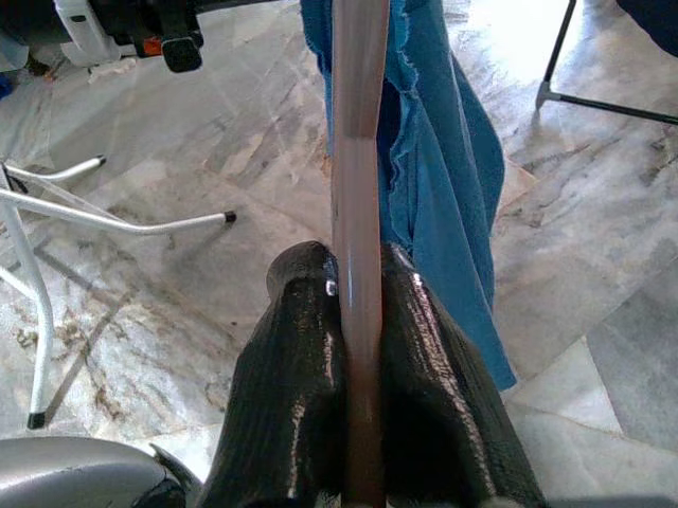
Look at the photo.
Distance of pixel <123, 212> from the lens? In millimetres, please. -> roughly 1183 millimetres
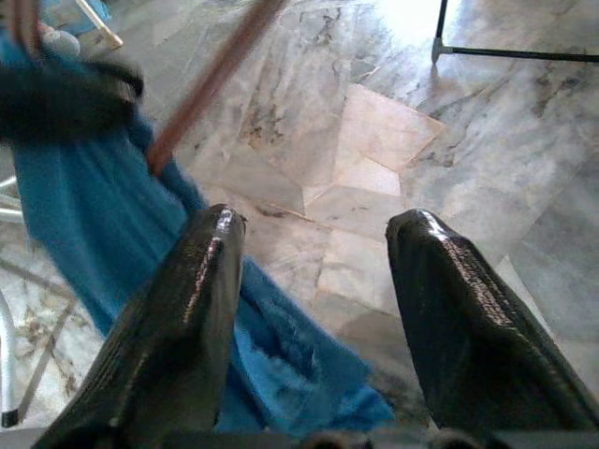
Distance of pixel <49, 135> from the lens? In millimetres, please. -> roughly 137 millimetres
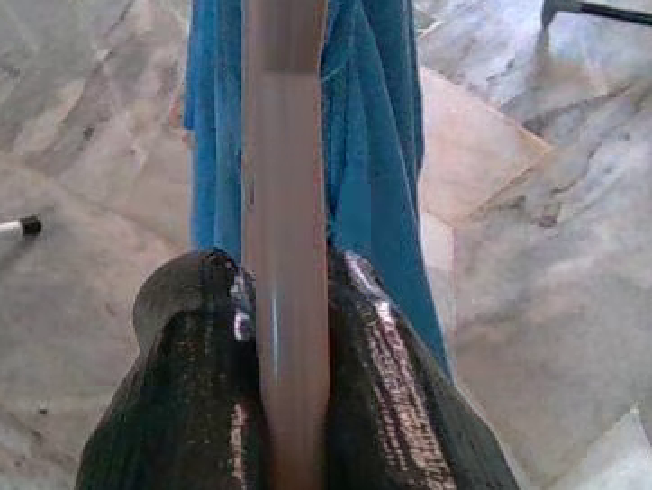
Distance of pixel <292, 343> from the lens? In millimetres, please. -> roughly 65 millimetres
